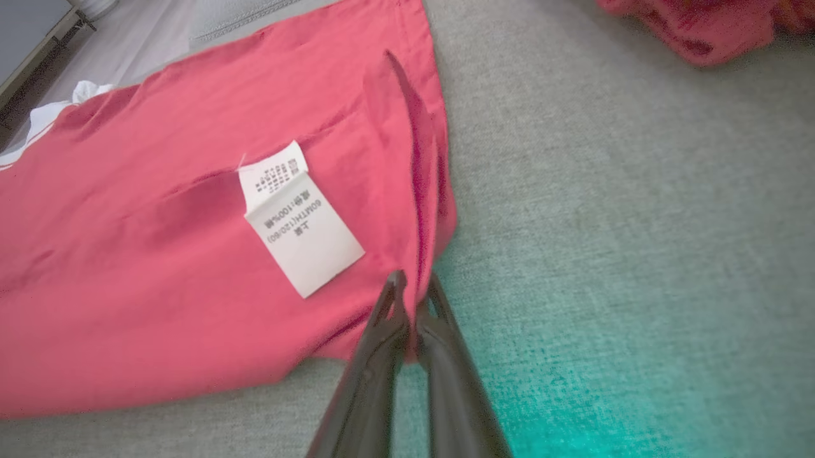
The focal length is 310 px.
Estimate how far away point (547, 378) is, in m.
0.085
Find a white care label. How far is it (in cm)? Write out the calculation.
Location: (309, 240)
Opposite edges: (273, 191), (334, 276)
Size in pixels = sqrt((334 - 273)^2 + (276 - 191)^2) = 105 px
Actual size ≈ 3.4 cm
Depth = focal length * actual size / size in pixels = 310 * 3.4 / 105 = 10.0 cm
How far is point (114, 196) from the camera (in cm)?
15.9
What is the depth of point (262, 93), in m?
0.169
